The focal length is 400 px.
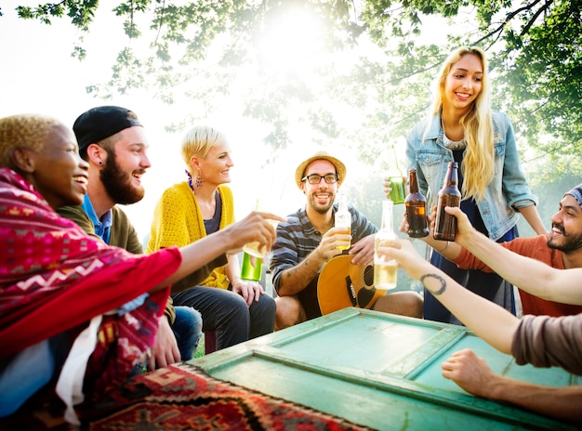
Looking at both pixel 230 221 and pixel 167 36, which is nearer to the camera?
pixel 230 221

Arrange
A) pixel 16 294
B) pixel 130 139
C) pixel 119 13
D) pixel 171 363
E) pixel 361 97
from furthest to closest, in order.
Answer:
pixel 361 97 → pixel 119 13 → pixel 130 139 → pixel 171 363 → pixel 16 294

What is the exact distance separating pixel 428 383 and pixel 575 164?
15426mm

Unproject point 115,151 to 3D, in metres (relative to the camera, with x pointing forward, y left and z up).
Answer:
(2.37, 1.04, 0.38)

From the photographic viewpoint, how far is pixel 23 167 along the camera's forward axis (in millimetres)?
1368

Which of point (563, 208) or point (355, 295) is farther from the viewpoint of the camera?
point (355, 295)

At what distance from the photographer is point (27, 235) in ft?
3.94

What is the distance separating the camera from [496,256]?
7.26 feet

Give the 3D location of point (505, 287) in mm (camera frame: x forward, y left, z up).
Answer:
(3248, -1749, -588)

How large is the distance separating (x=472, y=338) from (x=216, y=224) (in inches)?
84.8

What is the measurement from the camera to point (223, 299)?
2910 millimetres

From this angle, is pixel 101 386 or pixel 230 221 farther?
pixel 230 221

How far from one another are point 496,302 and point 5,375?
3183mm

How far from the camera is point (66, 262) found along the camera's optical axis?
124cm

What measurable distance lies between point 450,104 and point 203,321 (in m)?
2.64

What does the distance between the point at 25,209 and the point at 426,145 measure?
308 cm

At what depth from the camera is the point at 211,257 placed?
1555 mm

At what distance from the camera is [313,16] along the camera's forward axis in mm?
7582

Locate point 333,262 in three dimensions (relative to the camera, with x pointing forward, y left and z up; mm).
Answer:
(3395, -361, -400)

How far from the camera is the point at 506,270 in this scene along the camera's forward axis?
7.26 ft

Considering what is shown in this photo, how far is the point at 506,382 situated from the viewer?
1.48 metres

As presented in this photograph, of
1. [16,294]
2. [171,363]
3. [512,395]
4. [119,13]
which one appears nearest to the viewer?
[16,294]

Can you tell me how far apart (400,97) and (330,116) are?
7.80 ft
